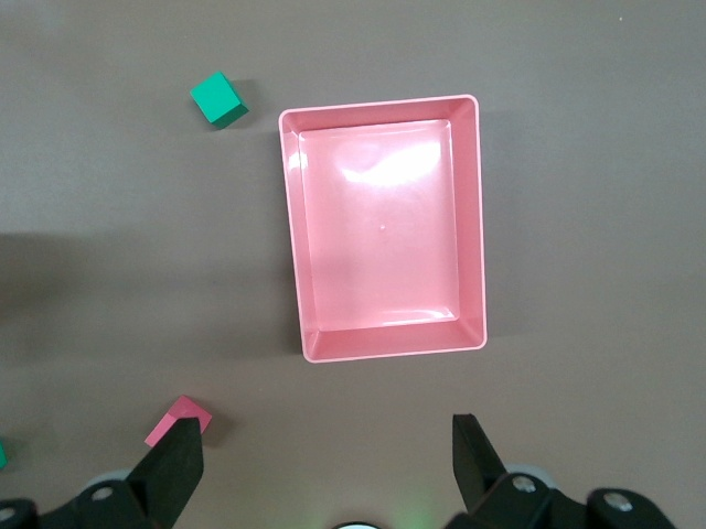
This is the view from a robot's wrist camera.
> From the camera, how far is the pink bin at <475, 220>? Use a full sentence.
Seen from the camera, the pink bin at <475, 220> lies at a depth of 0.545 m.
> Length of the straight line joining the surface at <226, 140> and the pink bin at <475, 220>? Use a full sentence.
The real-world distance between the surface at <226, 140> and the pink bin at <475, 220> is approximately 0.365 m.
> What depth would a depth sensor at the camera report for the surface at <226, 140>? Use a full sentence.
Seen from the camera, the surface at <226, 140> lies at a depth of 0.609 m.
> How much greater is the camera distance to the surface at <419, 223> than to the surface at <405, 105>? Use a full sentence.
Subtracting the depth of the surface at <405, 105> from that of the surface at <419, 223> gives 0.102 m.
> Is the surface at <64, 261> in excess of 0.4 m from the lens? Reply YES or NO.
YES
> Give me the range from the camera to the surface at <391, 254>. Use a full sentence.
The distance from the camera to the surface at <391, 254> is 0.636 m.
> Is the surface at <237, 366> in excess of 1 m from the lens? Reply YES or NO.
NO
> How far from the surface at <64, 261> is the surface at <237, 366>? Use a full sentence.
distance from the surface at <237, 366> to the surface at <64, 261> is roughly 0.303 m
